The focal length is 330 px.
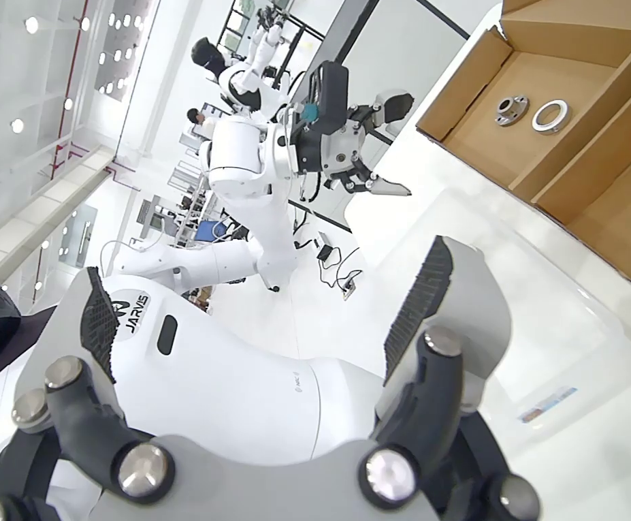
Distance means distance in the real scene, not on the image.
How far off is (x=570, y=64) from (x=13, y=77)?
196.37 inches

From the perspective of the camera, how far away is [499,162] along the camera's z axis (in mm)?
564

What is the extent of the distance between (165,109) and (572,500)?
5760 mm

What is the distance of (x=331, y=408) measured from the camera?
20.73 inches

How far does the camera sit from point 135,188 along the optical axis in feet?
16.84

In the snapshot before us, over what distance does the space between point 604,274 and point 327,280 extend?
2.25 m

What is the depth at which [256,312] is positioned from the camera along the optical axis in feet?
12.06

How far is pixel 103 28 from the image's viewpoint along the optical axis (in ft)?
13.13

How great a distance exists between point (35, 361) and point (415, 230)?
2.187 feet

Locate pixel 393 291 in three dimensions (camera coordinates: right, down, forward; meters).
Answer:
(0.145, 0.062, 0.673)

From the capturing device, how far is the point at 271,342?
10.013ft

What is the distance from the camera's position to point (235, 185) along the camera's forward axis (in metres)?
0.45

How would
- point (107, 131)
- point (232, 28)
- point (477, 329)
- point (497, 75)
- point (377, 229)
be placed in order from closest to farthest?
1. point (477, 329)
2. point (497, 75)
3. point (377, 229)
4. point (232, 28)
5. point (107, 131)

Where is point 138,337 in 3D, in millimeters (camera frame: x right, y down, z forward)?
(-226, 99, 390)

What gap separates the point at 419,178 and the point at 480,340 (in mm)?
711

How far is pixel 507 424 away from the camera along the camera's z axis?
0.41 metres

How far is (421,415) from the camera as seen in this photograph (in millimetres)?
67

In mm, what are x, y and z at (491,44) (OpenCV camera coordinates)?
(326, -401, 620)

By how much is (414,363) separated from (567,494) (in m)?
0.40

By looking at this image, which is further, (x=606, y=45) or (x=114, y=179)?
(x=114, y=179)

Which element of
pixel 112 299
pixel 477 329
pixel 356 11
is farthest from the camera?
pixel 356 11

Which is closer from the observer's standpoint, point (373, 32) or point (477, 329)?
point (477, 329)
